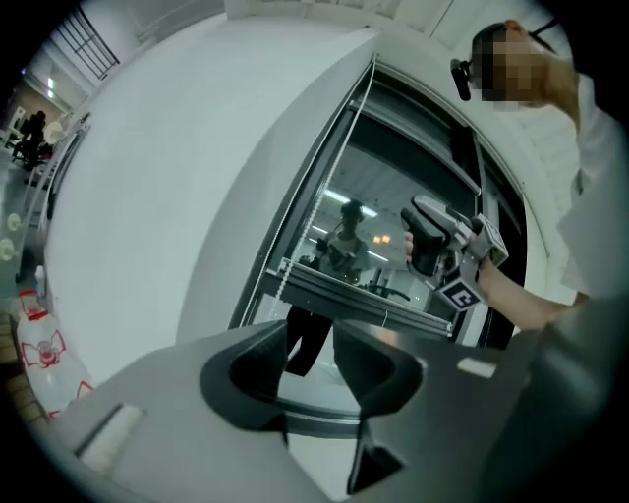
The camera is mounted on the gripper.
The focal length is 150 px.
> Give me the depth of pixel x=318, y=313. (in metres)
I'd estimate 0.444 m.
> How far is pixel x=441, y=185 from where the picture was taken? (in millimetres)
It's roughly 557 mm from the lens.
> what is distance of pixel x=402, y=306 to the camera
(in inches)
Approximately 18.6 in.
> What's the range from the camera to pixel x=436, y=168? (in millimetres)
It's about 523 mm away.
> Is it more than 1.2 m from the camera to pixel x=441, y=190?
Nope
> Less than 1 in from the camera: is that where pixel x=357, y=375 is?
Nope
